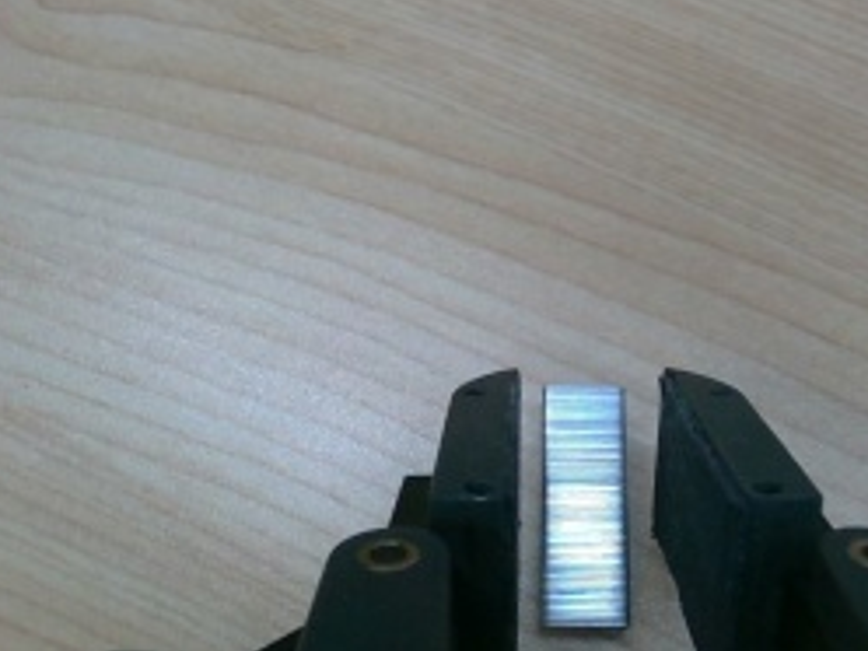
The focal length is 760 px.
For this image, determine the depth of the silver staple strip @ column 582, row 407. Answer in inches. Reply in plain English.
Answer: The silver staple strip @ column 582, row 407 appears at a camera distance of 3.9 inches.
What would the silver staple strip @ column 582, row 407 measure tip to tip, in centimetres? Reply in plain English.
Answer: The real-world length of the silver staple strip @ column 582, row 407 comes to approximately 3.1 centimetres.
